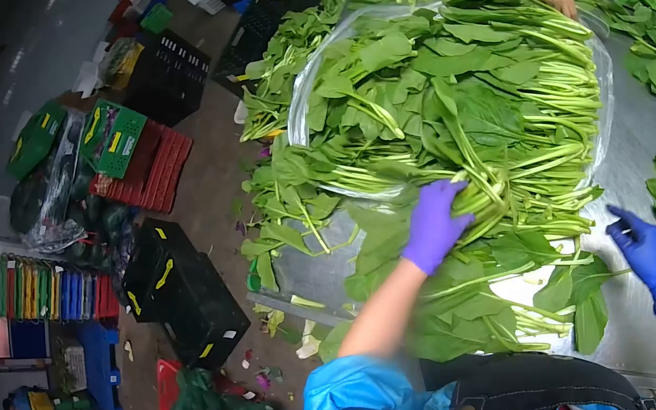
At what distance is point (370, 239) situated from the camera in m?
0.579

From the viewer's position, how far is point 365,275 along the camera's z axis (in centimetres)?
60.7

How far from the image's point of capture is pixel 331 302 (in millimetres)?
640

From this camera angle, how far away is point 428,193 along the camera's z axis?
44.5cm

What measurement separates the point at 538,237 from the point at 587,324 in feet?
0.583

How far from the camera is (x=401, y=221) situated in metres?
0.542

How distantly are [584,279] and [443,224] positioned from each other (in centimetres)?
28.2

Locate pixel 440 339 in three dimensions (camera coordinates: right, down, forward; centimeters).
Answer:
(17.7, 21.4, 46.9)

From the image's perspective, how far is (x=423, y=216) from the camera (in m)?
0.437

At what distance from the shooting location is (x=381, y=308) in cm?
39.5

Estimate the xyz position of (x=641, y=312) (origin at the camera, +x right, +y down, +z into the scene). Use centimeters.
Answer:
(53.6, 16.4, 34.7)

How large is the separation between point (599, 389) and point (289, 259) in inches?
24.75

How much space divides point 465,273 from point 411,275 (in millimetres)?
140

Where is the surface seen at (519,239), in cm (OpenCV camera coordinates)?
(30.7, 4.9, 46.1)

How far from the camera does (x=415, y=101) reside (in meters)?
0.504

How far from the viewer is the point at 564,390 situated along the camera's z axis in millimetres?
192
